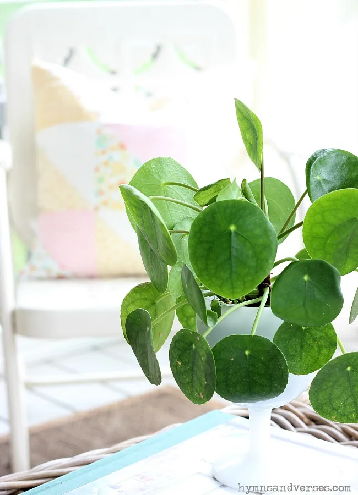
I'd like the distance from the camera to the patchwork quilt pillow.
A: 1.91 metres
B: 3.34 metres
Answer: A: 1.91 metres
Would you say the round green leaf at (232, 247) is behind the white milk glass pedestal vase at (259, 413), depth-wise, from the camera's view?
A: Yes
B: No
Answer: B: No
Is the camera closer to the surface at (0, 223) than to the green leaf with petiole at (143, 344)?
A: No
B: Yes
Answer: A: No
How far away does the surface at (319, 392) sit from the point where this was shot?
A: 2.04 metres
B: 0.93 metres
C: 1.38 metres
Answer: B: 0.93 metres
What distance separates the patchwork quilt pillow at (89, 174) from the green leaf with petiole at (143, 344)?
A: 1.71 metres
B: 2.89 metres
C: 1.01 metres
Answer: C: 1.01 metres
